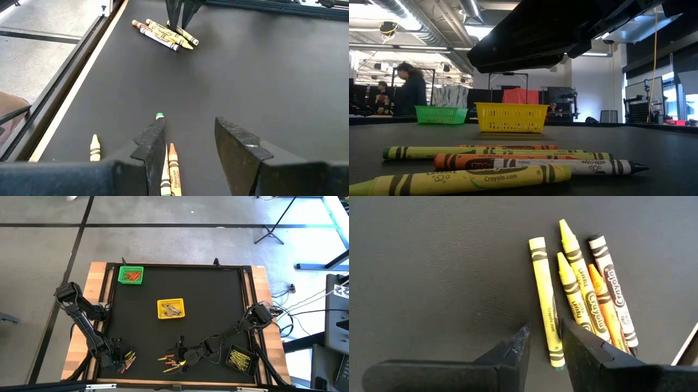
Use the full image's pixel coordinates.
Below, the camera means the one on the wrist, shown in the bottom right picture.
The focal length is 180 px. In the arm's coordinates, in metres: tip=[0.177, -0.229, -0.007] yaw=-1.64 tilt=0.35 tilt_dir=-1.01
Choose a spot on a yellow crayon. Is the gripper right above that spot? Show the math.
Yellow crayon: at (546, 305)
Spot straight below the gripper: (541, 326)
Offset right in the image ≈ 0.000 m
Offset up in the image ≈ 0.015 m
Image right, in the arm's axes = (cos(yaw), sin(yaw)) = (cos(-1.64), sin(-1.64)) = (-0.069, -0.998)
Image up, in the arm's axes = (-sin(yaw), cos(yaw)) = (0.998, -0.069)
Move = offset right · image right + offset up · image up = 0.000 · (-0.069, -0.998) + 0.015 · (0.998, -0.069) = (0.015, -0.001) m
Goal = tip + move = (0.177, -0.229) + (0.015, -0.001) = (0.192, -0.230) m
Length of the move = √(0.015² + (-0.001)²) = 0.015 m
Lined up (within 0.02 m)? 0.015 < 0.02, so yes
